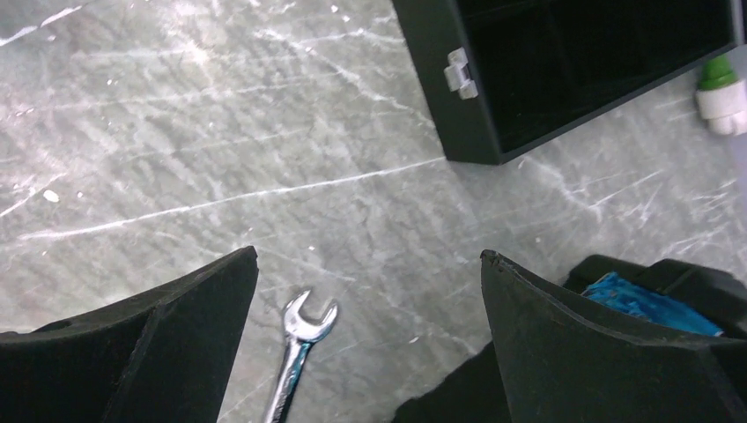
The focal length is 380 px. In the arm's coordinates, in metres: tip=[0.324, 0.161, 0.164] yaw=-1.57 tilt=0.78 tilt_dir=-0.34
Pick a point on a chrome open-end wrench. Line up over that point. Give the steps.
Chrome open-end wrench: pixel (304, 332)
Going straight down, the gripper lands at: (312, 205)
Offset right in the image ~ -0.010 m
Offset up in the image ~ -0.101 m
Image right, in the arm's axes = (cos(yaw), sin(yaw)) = (cos(-1.57), sin(-1.57)) = (0.001, -1.000)
Image up, in the arm's axes = (-sin(yaw), cos(yaw)) = (1.000, 0.001)
Move = offset right * image right + offset up * image up = -0.010 * (0.001, -1.000) + (-0.101) * (1.000, 0.001) = (-0.101, 0.010) m
Goal = tip + move = (0.324, 0.161) + (-0.101, 0.010) = (0.223, 0.171) m
Distance to move = sqrt((-0.101)**2 + 0.010**2) = 0.101 m
Already lined up (within 0.02 m)? 0.101 >= 0.02, so no
